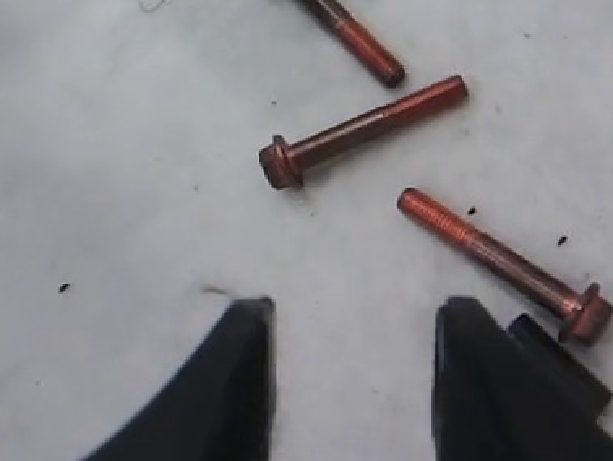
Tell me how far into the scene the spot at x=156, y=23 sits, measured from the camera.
Estimated at 30.7cm.

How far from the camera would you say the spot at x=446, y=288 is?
The camera is 26.0cm from the spot at x=446, y=288.

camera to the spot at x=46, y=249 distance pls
Close to 31.1cm.

